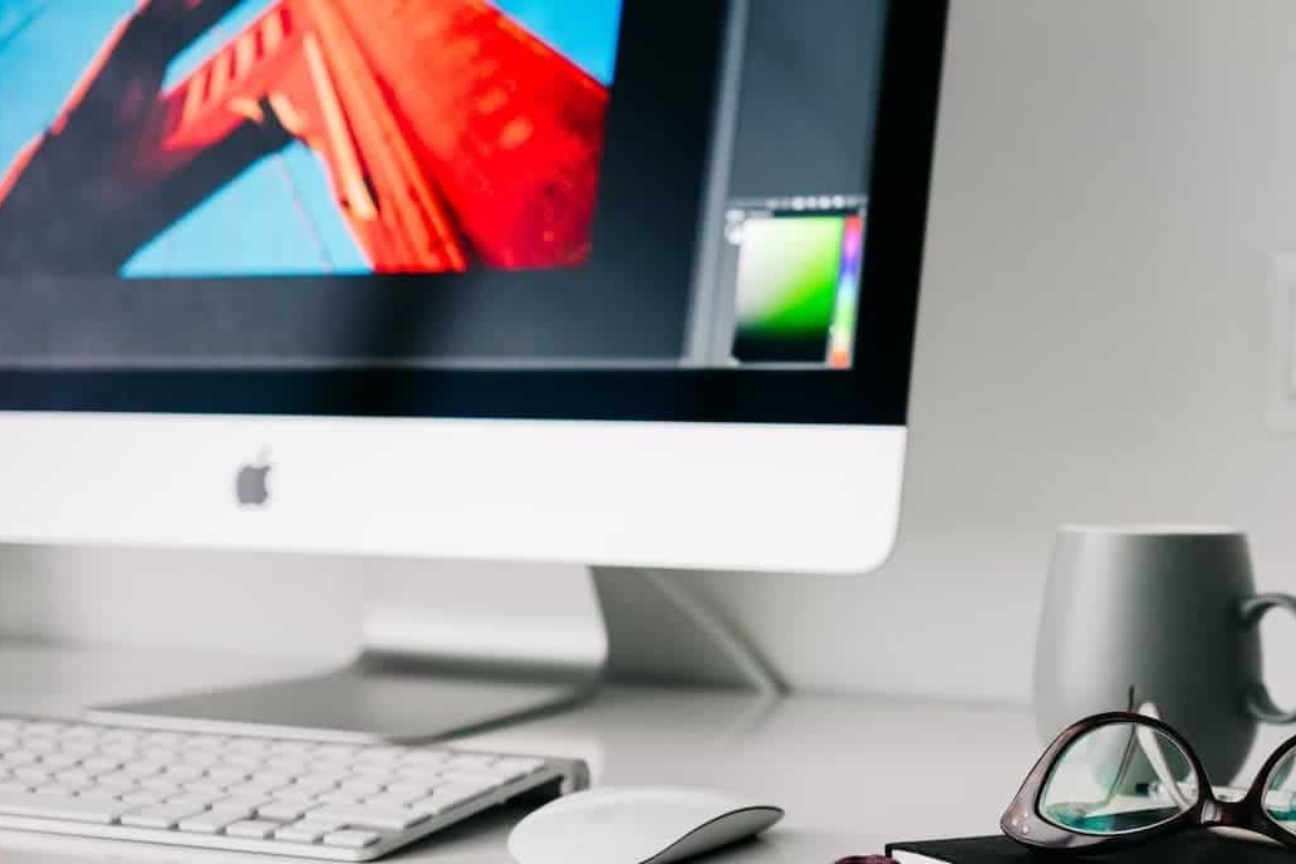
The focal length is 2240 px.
In this picture, how far from the camera is the white mouse at column 633, row 829? Measure in cm. -> 79.8 centimeters or so.
